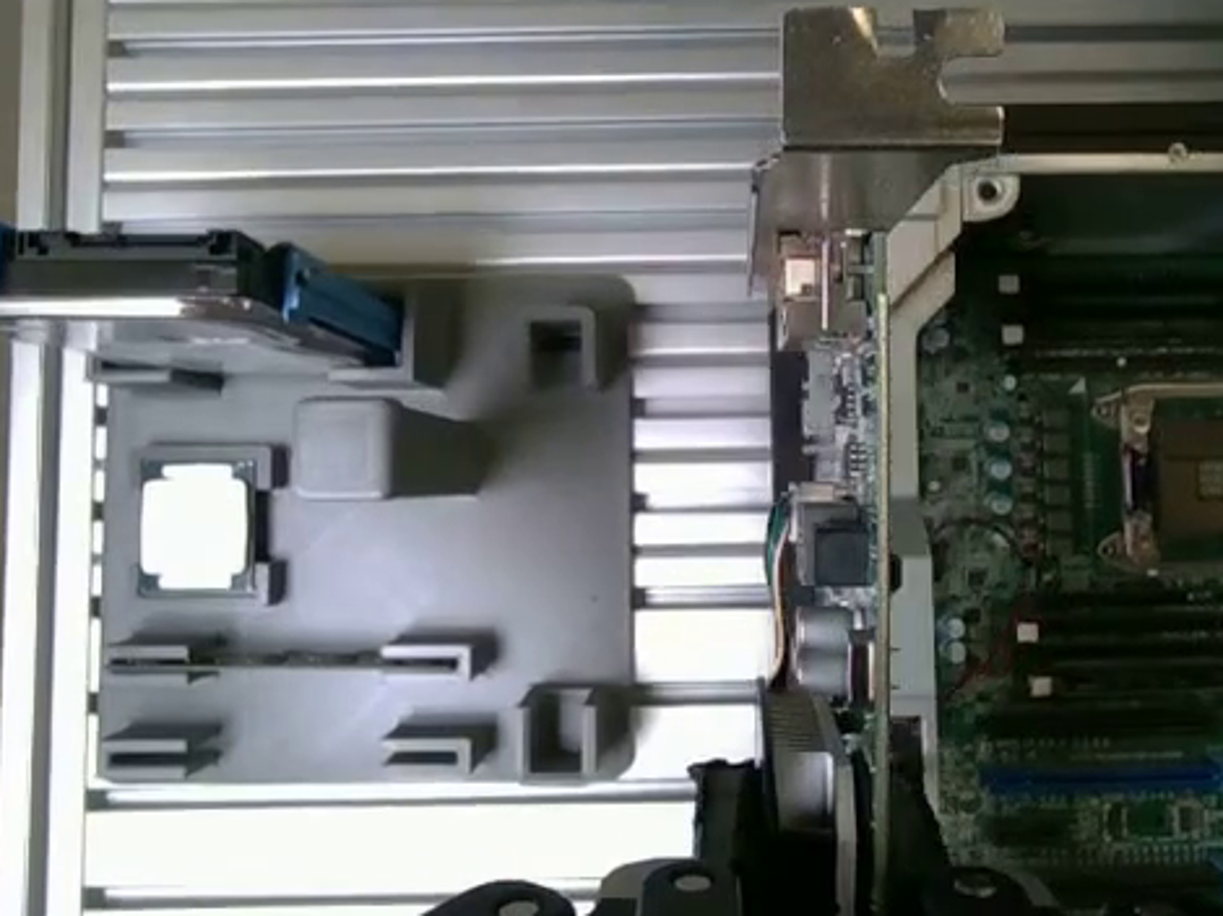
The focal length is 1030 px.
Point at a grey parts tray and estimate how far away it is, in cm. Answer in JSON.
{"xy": [381, 594], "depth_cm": 42.3}
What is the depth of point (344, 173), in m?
0.443
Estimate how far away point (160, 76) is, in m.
0.445
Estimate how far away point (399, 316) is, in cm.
39.8
